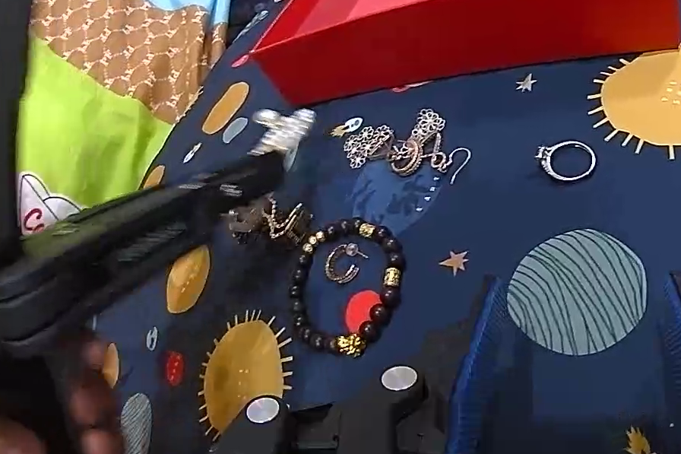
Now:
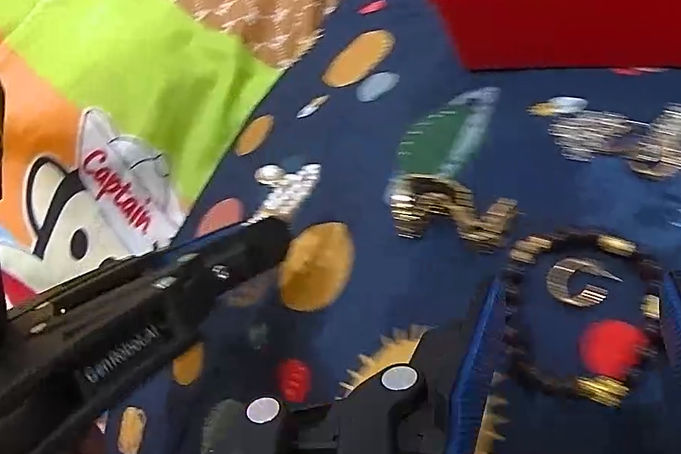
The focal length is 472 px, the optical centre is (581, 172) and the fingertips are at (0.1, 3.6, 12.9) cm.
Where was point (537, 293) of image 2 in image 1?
[316, 276]
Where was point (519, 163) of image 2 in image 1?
[317, 177]
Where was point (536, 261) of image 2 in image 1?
[316, 250]
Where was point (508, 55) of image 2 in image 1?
[317, 89]
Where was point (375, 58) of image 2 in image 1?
[236, 106]
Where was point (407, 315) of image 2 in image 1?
[241, 306]
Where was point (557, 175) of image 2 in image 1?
[343, 182]
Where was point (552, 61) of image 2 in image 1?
[350, 89]
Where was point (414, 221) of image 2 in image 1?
[247, 232]
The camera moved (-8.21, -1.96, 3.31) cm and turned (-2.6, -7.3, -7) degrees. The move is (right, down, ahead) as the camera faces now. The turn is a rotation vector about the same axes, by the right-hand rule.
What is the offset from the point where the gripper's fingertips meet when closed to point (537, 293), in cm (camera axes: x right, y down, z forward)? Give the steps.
In image 1: (316, 276)
Lens distortion: too large to triangulate
Depth ~ 16.6 cm
Right of the camera ~ -1.6 cm
Down from the camera ~ 4.4 cm
From the fingertips = (right, down, depth) - fingertips = (-1.6, 4.4, 16.6) - (0.1, 3.6, 12.9) = (-1.7, 0.8, 3.7) cm
Between the fingers? no
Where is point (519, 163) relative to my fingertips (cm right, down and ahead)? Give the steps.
In image 1: (317, 177)
Lens distortion: too large to triangulate
Depth ~ 20.3 cm
Right of the camera = (x - centre x) * depth / focal length = (519 - 581) * 20.3 / 472 = -2.7 cm
Down from the camera = (y - centre y) * depth / focal length = (163 - 172) * 20.3 / 472 = -0.4 cm
From the fingertips = (right, down, depth) - fingertips = (-2.7, -0.4, 20.3) - (0.1, 3.6, 12.9) = (-2.8, -4.0, 7.4) cm
Between the fingers? no
